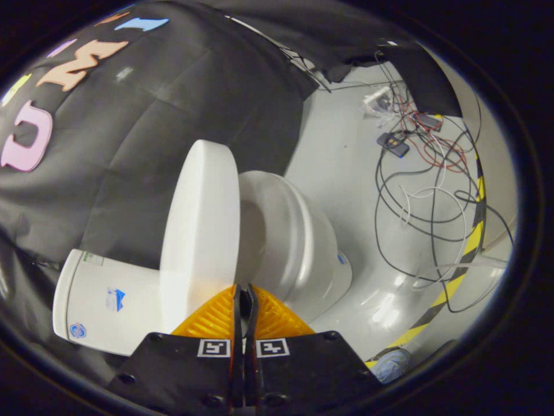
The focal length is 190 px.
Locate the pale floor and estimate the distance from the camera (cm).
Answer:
[345,167], 65.1 cm

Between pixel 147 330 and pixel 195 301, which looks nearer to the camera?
pixel 195 301

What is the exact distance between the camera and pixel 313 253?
0.201 meters

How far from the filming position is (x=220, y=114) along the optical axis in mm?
585

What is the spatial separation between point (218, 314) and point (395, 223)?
525 mm

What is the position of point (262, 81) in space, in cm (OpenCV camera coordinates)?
(-3.0, -62.4, 63.6)

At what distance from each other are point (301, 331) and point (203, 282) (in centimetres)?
8.2

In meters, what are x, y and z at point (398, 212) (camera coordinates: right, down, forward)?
(0.354, 0.009, 0.465)

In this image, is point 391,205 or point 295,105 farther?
point 295,105

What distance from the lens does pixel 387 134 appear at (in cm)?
56.0

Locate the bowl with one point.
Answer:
(322, 260)

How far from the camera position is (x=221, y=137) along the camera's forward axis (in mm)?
623

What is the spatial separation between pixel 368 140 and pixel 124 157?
86.0 cm

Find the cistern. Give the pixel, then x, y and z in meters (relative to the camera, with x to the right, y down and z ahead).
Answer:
(103,303), at (-0.368, 0.242, 0.225)

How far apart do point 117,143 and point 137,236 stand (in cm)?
39.8

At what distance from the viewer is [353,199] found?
58.7cm

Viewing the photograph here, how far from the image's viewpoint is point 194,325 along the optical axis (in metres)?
0.075

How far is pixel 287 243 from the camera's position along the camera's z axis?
20.2 centimetres

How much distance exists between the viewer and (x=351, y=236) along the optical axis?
53.9cm

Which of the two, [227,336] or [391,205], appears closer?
[227,336]
